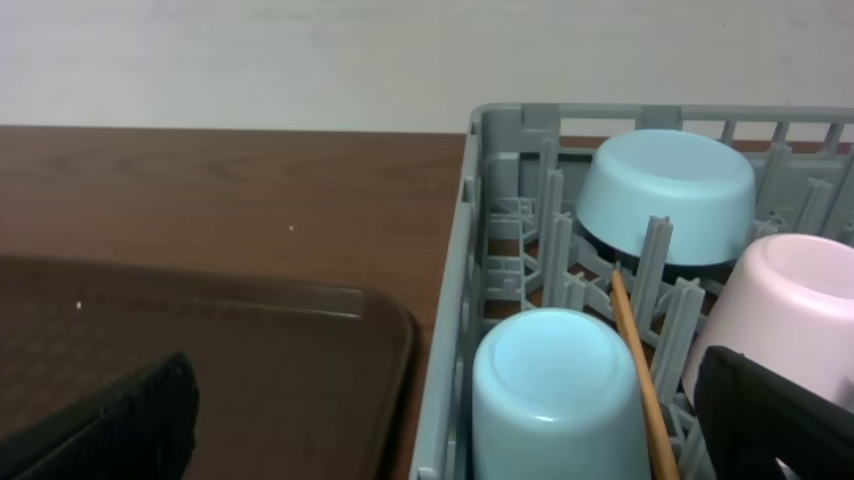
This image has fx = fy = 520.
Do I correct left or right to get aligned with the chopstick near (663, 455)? right
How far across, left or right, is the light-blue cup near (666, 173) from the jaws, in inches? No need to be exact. right by 6
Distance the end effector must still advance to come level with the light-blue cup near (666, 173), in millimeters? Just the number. 222
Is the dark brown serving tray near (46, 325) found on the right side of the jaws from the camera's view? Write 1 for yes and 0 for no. 0
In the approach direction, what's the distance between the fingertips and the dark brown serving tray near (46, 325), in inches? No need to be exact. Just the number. 8
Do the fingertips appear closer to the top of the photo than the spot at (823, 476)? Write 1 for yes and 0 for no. 1
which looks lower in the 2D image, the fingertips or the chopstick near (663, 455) the chopstick near (663, 455)
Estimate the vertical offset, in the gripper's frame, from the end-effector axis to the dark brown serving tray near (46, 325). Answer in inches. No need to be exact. down by 6
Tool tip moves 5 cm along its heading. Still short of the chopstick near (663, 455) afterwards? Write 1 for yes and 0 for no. 1
